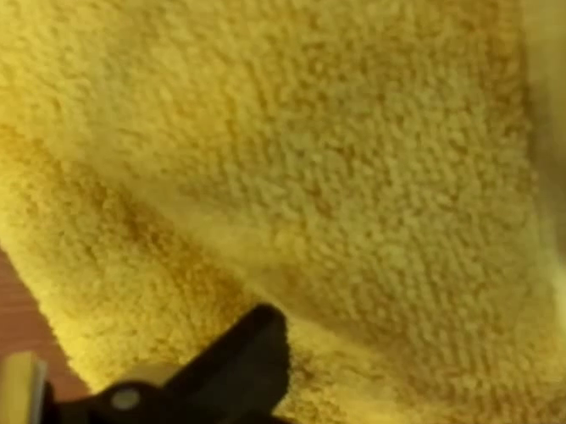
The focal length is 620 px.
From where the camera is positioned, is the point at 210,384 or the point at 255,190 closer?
the point at 210,384

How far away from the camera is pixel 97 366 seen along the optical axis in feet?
0.56

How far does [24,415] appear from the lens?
100 millimetres

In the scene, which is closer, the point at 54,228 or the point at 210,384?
the point at 210,384

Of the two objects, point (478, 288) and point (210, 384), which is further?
point (478, 288)

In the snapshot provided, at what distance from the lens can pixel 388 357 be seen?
0.16m

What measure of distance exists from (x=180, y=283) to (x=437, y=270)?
0.215 ft

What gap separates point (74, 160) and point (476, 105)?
0.315 ft

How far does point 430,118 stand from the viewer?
0.14m

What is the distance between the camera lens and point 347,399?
0.17 meters

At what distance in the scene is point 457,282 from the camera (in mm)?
151

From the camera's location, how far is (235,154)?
0.481 feet

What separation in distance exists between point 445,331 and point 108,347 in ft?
0.29

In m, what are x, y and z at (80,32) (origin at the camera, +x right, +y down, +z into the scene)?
(-0.045, -0.040, 0.142)

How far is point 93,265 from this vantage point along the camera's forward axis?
6.36 inches

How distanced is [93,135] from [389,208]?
7.2 centimetres

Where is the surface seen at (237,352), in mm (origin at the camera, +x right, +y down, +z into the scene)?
(-9, 28, 125)

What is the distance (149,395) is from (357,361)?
2.65 inches

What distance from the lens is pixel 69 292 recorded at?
165mm

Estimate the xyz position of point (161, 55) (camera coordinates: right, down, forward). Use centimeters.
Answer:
(-2.7, -3.5, 14.2)

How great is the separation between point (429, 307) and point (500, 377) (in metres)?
0.03
